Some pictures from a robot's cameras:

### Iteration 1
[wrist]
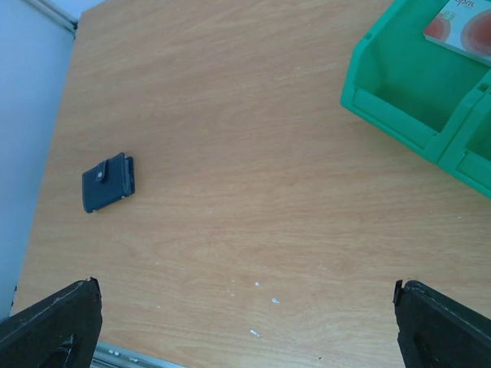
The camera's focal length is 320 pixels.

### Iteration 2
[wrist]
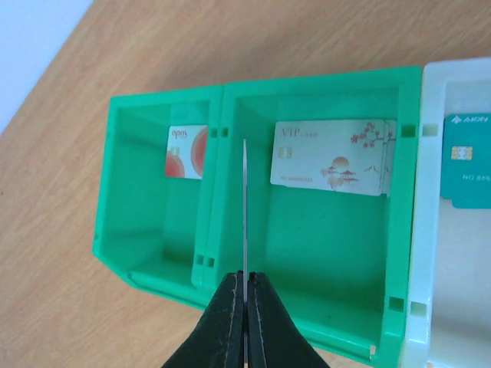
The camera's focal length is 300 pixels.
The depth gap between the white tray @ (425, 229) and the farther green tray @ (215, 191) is six centimetres.

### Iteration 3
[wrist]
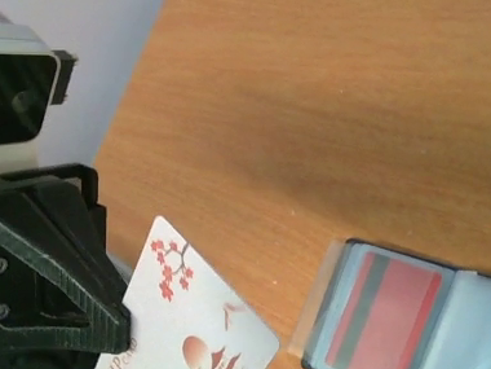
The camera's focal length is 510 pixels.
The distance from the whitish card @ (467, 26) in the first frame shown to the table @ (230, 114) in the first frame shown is twenty-nine centimetres.
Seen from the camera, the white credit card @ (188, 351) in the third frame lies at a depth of fifteen centimetres.

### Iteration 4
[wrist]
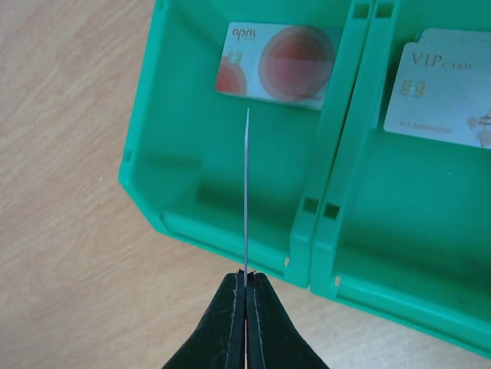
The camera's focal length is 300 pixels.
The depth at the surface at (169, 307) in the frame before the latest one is fifteen centimetres.

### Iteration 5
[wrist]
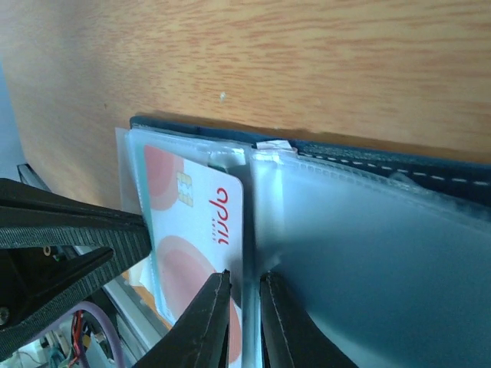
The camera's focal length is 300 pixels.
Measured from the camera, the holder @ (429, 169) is six centimetres away.
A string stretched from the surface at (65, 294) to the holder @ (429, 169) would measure fourteen centimetres.
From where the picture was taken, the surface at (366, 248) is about six centimetres away.

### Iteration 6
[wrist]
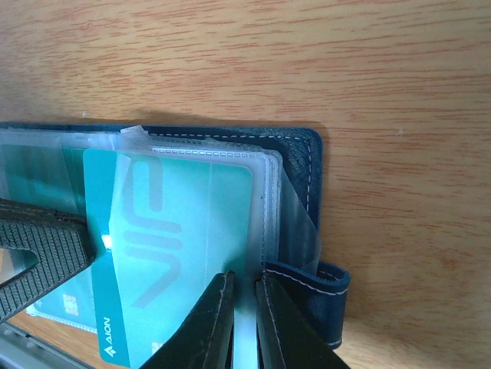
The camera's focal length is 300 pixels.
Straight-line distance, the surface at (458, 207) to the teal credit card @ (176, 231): eight centimetres.
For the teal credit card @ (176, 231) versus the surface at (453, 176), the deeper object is the teal credit card @ (176, 231).
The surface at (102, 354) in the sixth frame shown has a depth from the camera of thirteen centimetres.
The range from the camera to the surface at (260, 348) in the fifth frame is ten centimetres.
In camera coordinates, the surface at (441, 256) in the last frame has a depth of eight centimetres.
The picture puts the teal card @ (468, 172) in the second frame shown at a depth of nineteen centimetres.
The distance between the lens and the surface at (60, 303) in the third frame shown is twenty-one centimetres.
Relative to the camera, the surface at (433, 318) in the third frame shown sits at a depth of thirty-two centimetres.
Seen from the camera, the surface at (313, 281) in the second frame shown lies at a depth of twenty-five centimetres.
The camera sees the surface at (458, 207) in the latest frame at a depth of seven centimetres.
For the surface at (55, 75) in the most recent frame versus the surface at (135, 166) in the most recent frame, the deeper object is the surface at (55, 75) in the most recent frame.
